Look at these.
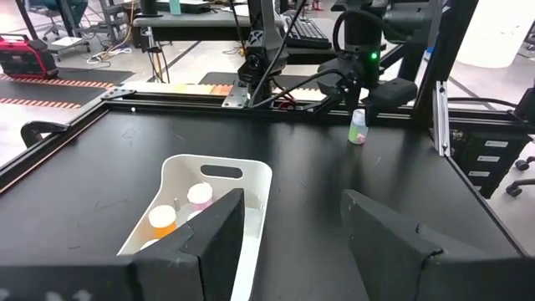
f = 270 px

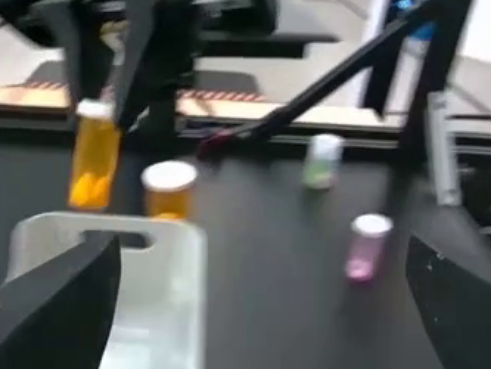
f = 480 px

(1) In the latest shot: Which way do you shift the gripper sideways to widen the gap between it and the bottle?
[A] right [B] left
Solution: A
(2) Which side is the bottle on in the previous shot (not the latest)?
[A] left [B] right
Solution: B
